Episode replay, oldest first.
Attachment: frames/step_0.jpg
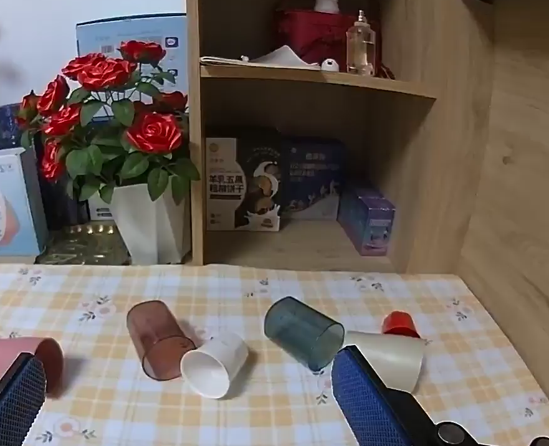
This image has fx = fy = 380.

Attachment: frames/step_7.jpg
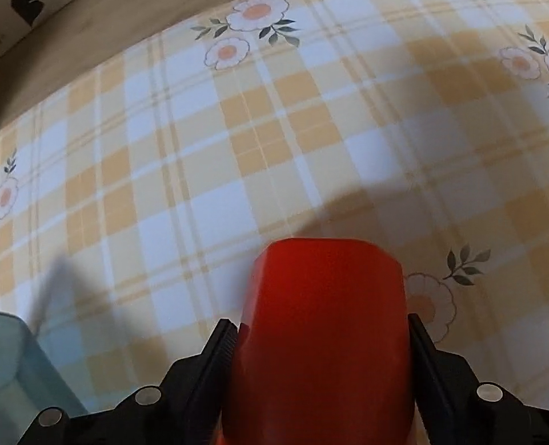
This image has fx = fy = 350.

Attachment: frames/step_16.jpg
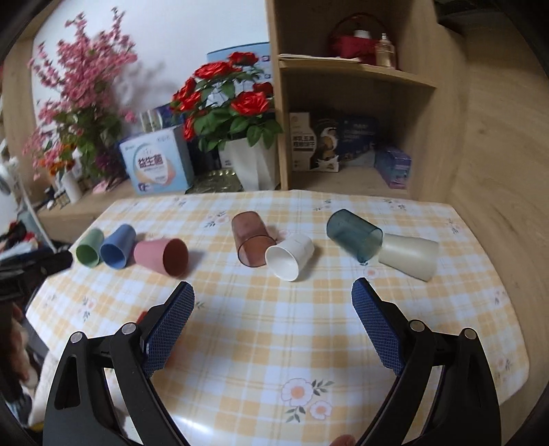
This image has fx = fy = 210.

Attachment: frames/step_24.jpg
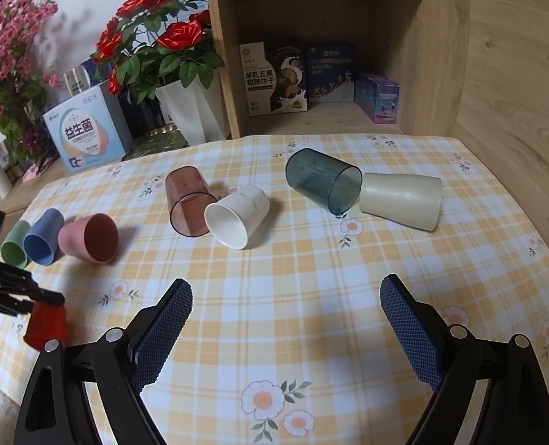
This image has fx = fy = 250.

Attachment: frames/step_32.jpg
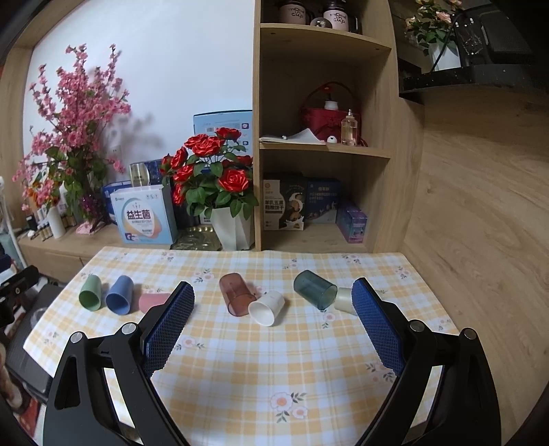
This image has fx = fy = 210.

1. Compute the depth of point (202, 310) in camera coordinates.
around 46.9 centimetres
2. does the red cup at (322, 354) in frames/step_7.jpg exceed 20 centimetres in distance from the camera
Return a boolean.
false
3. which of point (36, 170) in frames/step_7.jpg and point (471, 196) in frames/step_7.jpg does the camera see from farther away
point (36, 170) in frames/step_7.jpg
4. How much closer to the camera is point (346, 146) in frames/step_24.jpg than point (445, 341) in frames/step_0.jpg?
7.7 centimetres
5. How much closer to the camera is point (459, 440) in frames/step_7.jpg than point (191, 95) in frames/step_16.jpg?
34.1 centimetres
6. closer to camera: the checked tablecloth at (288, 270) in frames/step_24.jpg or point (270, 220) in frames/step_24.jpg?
the checked tablecloth at (288, 270) in frames/step_24.jpg
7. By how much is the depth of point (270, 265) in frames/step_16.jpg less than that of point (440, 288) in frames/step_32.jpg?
10.6 centimetres
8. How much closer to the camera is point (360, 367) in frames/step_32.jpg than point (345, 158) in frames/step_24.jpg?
12.0 centimetres
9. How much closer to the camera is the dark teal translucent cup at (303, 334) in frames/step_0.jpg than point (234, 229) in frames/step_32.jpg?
22.0 centimetres
